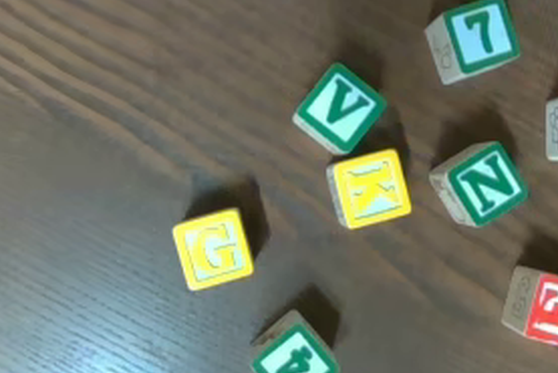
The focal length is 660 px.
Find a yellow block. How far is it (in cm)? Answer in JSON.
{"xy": [212, 242], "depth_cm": 29.0}
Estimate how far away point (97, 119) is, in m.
0.32
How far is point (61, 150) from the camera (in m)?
0.32
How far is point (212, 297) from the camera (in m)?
0.32
